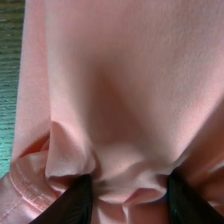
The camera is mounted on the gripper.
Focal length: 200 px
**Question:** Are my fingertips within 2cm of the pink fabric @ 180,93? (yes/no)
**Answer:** no

